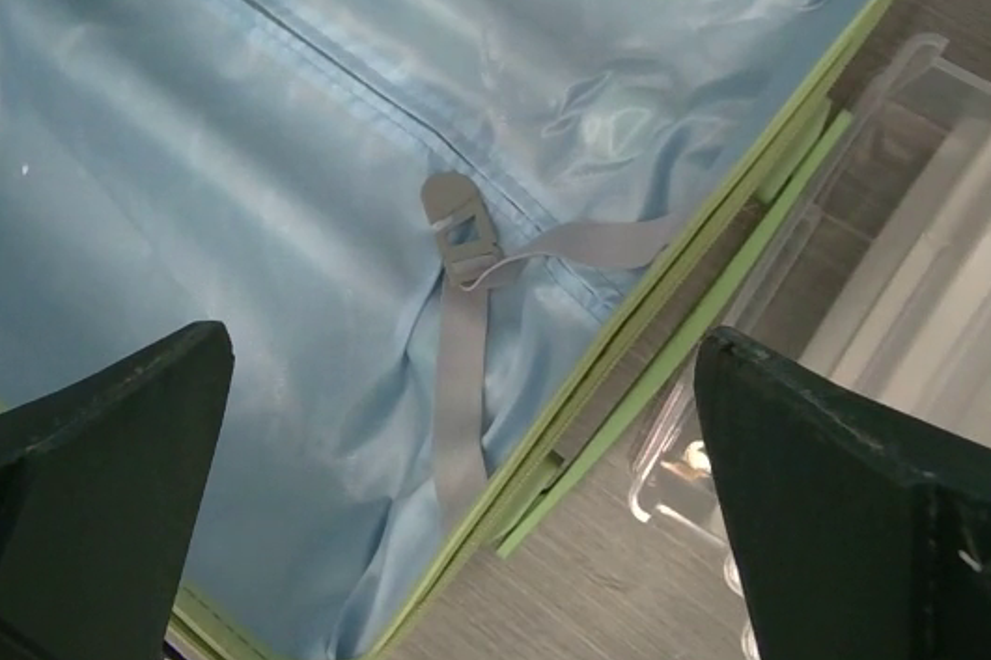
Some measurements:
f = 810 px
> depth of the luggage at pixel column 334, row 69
0.435 meters.
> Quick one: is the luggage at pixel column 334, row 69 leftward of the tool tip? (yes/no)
Yes.
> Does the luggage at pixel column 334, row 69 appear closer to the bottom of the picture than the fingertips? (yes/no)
No.
